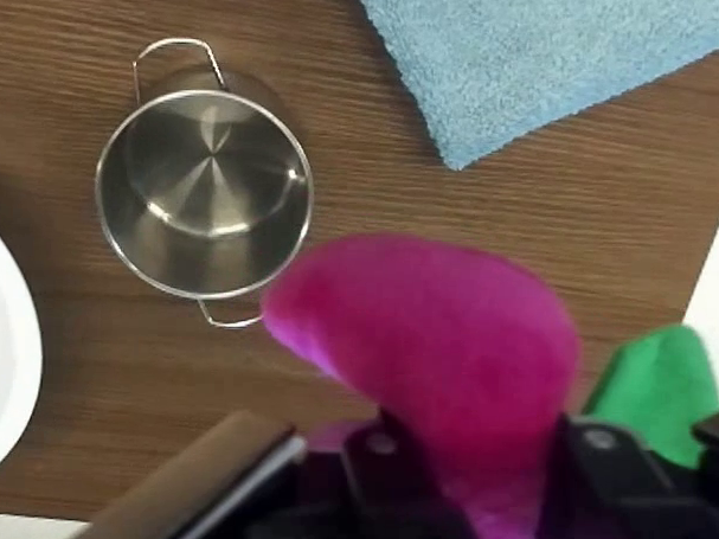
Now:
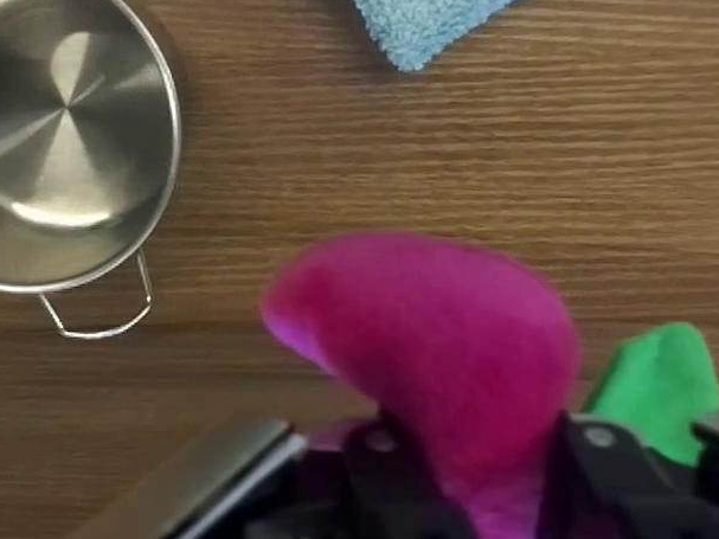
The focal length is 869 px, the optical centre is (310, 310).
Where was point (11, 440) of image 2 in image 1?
[135, 368]
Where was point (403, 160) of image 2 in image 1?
[437, 216]
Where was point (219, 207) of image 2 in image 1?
[307, 232]
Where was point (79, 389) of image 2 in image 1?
[189, 340]
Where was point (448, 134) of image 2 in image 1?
[470, 203]
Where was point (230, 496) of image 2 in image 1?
on the gripper
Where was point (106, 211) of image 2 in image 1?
[231, 228]
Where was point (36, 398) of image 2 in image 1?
[157, 343]
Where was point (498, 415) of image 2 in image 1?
on the gripper
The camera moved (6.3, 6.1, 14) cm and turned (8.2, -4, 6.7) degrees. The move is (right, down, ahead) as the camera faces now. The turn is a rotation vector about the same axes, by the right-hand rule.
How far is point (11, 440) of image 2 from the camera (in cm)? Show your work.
Same point in image 1: (135, 368)
Lens distortion: small
Corrected for the turn = (135, 368) rotated by (-8.2, 4, -6.7) degrees = (210, 510)
Disparity in x = 210 - 11 = 199 px
Pixels from centre = 210 - 310 = -100 px
Depth = (focal length · move right - pixels from centre · move ahead) / disparity = (869 · 6.3 - (-100) · 14) / 199 = (5474.7 - (-1400)) / 199 = 6874.7 / 199 = 34.5 cm
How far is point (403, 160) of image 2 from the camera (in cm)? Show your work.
Same point in image 1: (437, 216)
Lens distortion: small
Corrected for the turn = (437, 216) rotated by (-8.2, 4, -6.7) degrees = (494, 322)
Disparity in y = 322 - 160 = 162 px
Pixels from centre = 322 - 310 = 12 px
Depth = (focal length · move down - pixels from centre · move ahead) / disparity = (869 · 6.1 - 12 · 14) / 162 = (5300.9 - 168) / 162 = 5132.9 / 162 = 31.7 cm
